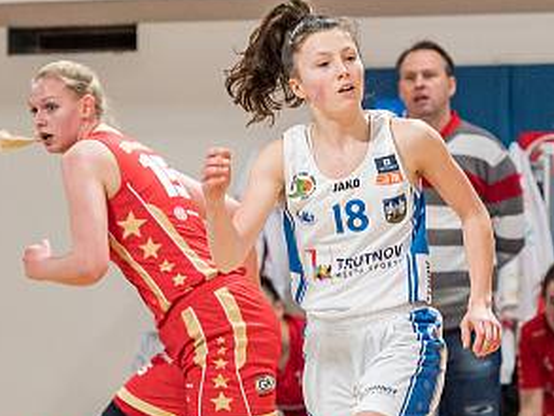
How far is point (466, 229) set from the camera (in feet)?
34.8

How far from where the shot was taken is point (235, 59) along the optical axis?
2206 centimetres

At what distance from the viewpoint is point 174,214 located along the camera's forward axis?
1236 centimetres

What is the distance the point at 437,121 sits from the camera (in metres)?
16.3

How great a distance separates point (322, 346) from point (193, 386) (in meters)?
1.36

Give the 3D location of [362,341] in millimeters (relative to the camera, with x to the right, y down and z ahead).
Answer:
(216, 338, 10590)

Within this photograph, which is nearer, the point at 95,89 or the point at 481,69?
the point at 95,89

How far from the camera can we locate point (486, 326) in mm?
9887

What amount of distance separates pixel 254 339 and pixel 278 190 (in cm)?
148

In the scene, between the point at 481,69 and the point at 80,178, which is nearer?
the point at 80,178

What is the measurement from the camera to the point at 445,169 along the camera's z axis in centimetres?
1073

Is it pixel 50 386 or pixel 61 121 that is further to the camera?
pixel 50 386

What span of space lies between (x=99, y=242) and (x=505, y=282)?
5.53 meters

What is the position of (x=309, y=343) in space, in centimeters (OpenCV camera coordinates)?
(8, 35, 1090)

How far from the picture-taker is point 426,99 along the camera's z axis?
52.6ft

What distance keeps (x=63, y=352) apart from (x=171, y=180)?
389 inches

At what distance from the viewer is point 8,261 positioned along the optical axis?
73.8 feet

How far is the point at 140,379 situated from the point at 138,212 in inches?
20.8

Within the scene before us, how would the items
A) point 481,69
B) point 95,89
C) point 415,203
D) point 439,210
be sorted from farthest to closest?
point 481,69
point 439,210
point 95,89
point 415,203

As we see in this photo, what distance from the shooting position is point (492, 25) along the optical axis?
21.2 metres

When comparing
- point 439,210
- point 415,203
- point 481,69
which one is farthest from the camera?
point 481,69

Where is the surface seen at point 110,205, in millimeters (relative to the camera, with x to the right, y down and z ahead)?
(-491, -8, 12352)

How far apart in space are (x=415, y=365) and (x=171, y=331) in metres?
2.11
